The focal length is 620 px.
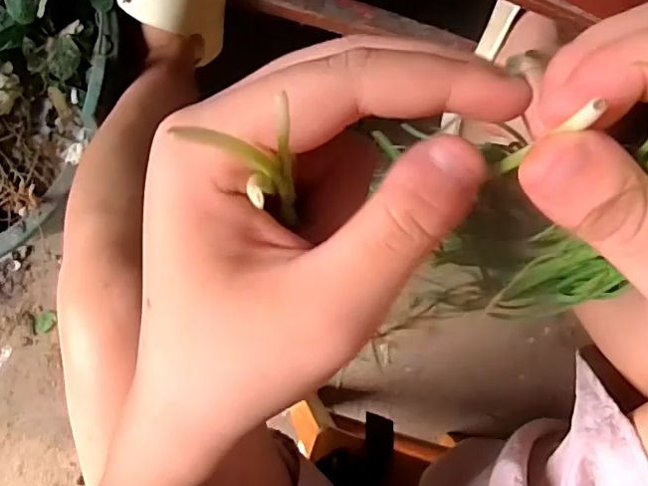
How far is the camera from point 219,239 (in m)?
0.130

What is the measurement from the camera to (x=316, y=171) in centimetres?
16.0

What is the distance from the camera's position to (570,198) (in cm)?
10.0

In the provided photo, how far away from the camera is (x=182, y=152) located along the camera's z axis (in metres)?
0.128

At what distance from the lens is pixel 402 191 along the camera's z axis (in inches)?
4.85

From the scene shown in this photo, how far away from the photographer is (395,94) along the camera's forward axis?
0.404 feet

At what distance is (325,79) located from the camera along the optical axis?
0.408 ft
